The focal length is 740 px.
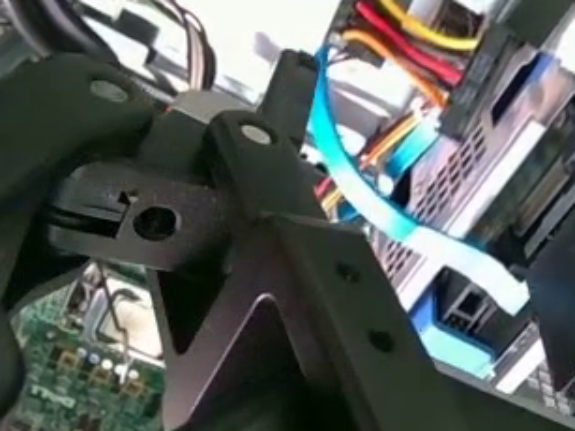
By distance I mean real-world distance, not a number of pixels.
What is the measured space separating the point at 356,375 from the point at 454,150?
0.168 m

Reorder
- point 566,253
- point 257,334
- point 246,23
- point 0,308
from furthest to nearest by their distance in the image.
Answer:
point 246,23 > point 566,253 > point 257,334 > point 0,308

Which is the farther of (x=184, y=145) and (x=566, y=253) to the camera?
(x=566, y=253)

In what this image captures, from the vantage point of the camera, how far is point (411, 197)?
10.03 inches

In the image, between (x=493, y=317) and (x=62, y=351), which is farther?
(x=62, y=351)

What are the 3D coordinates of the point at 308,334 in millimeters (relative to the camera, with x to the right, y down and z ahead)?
(2, 13, 80)

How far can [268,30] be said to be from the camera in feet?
1.069

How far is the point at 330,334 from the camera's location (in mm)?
77

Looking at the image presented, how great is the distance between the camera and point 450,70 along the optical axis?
5.76 inches

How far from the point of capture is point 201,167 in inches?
4.36

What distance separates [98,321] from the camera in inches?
15.85

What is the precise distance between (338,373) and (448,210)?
5.44 inches

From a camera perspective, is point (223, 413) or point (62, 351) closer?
point (223, 413)

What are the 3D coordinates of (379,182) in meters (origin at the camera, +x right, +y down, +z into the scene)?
(0.034, -0.012, 0.270)

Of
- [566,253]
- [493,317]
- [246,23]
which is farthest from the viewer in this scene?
[246,23]

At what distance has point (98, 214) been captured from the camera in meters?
0.106

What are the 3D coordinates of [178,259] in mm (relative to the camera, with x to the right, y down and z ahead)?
(-16, 6, 113)

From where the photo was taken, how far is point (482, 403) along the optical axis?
0.089 meters

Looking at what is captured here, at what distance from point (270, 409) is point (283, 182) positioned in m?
0.037

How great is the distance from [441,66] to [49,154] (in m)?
0.084

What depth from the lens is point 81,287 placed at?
394 mm

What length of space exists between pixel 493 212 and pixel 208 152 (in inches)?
4.01

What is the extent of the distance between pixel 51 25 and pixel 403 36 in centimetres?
10.7
